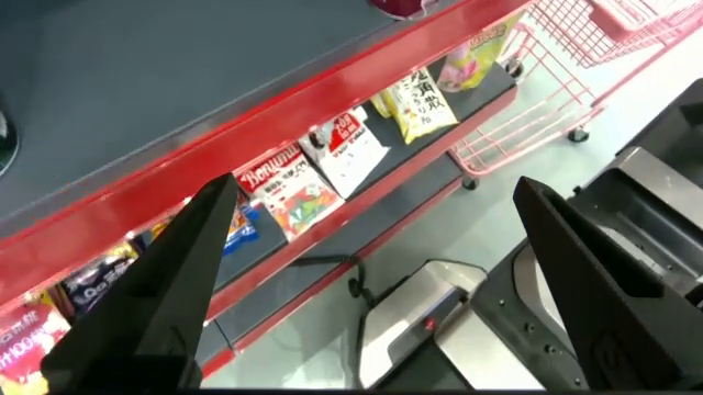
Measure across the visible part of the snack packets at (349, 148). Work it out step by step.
True span ~ 12.6 cm
Opposite edges: (321, 171), (372, 132)
Apparent span = sqrt((372 - 321)**2 + (171 - 132)**2) = 64 px
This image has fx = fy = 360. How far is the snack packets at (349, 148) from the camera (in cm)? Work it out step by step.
Distance = focal length * true span / apparent span = 360 * 12.6 / 64 = 70.9 cm
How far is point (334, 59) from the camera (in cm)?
26.3
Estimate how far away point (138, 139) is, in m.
0.223
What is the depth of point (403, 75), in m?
0.307
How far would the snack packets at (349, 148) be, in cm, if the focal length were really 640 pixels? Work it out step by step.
Distance = focal length * true span / apparent span = 640 * 12.6 / 64 = 126.0 cm
